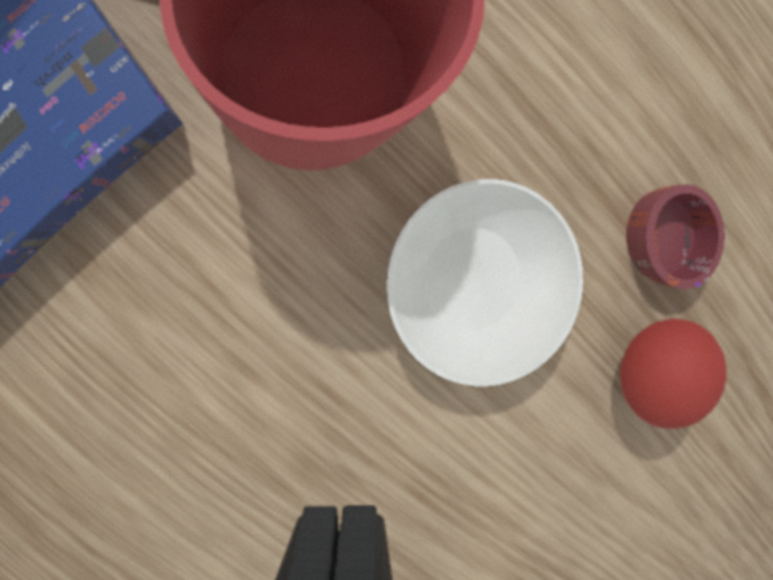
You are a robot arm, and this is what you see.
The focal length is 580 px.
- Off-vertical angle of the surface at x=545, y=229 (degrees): 37
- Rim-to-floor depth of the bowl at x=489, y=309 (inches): 1
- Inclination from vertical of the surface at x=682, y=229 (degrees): 90
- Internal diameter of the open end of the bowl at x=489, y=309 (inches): 3
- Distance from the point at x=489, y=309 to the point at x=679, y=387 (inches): 4
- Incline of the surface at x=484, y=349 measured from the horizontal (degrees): 46
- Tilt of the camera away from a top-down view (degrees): 11
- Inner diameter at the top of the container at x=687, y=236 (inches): 2
